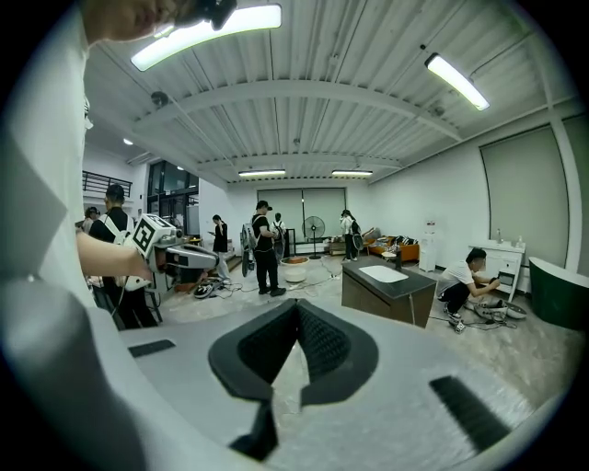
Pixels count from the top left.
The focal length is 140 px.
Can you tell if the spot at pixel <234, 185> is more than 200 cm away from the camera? yep
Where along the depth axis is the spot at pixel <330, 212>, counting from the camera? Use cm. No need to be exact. ~548 cm
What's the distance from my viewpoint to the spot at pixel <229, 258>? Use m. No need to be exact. ~4.58 m
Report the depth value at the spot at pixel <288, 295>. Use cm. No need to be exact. ~229 cm
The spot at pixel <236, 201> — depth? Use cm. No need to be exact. ~509 cm
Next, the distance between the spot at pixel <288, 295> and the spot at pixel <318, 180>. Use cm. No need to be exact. ~440 cm
